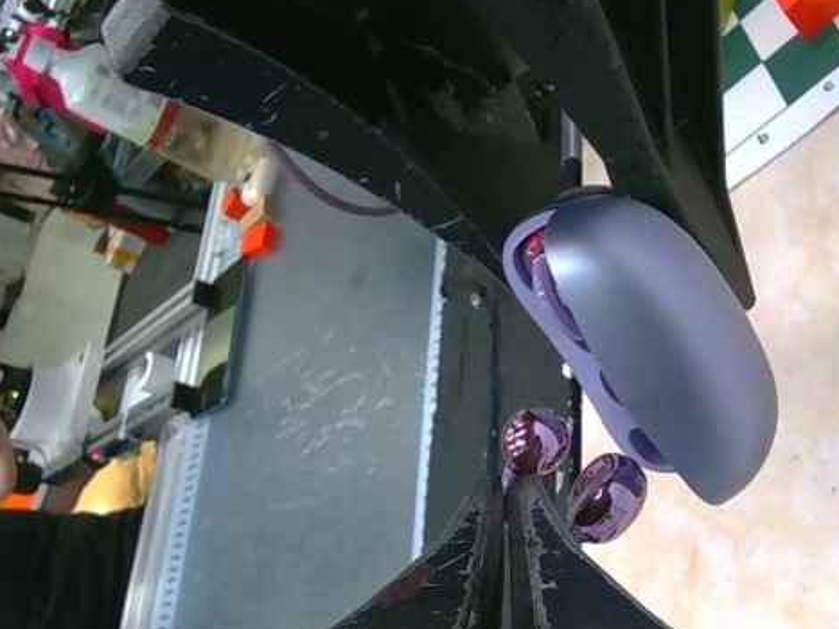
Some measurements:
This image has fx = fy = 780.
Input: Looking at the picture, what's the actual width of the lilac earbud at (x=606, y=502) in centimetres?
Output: 1.4 cm
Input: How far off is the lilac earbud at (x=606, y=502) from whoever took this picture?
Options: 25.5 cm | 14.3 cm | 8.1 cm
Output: 14.3 cm
